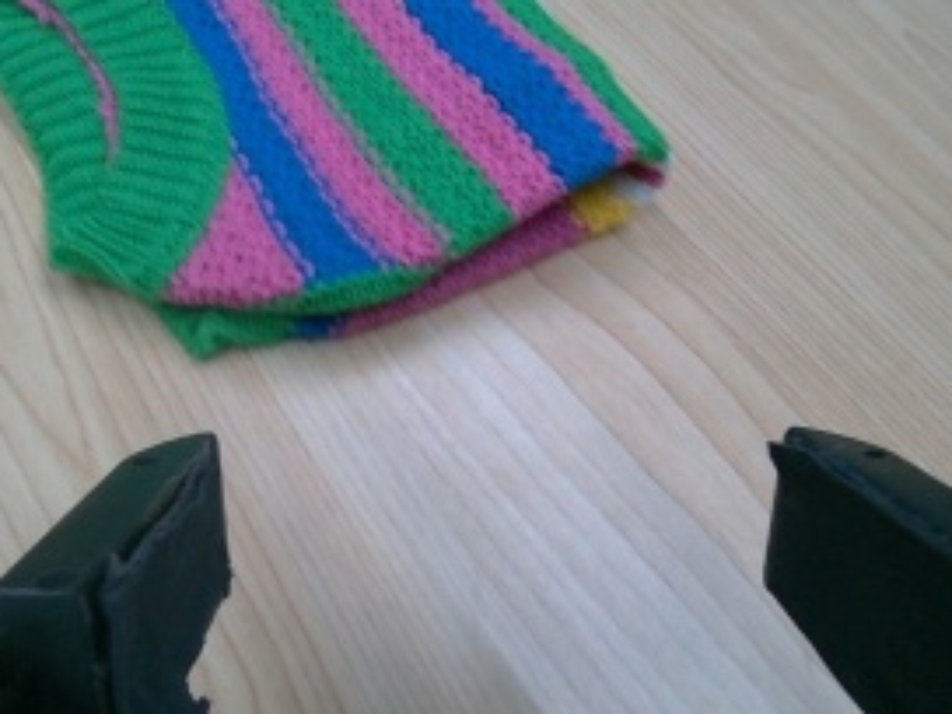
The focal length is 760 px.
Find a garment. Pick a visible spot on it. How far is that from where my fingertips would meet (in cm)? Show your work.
Where the fingertips would meet: pixel (496, 463), depth ~ 11.2 cm
Garment: pixel (320, 159), depth ~ 16.7 cm
Ahead = object depth - fingertip depth = 16.7 - 11.2 = 5.5 cm
Right of the fingertips ~ -3.4 cm
Down from the fingertips ~ -6.4 cm
Total distance = sqrt(ahead**2 + right**2 + down**2) = sqrt(5.5**2 + (-3.4)**2 + (-6.4)**2) = 9.1 cm
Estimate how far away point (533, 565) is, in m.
0.150
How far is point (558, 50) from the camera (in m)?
0.181
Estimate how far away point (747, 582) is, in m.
0.157
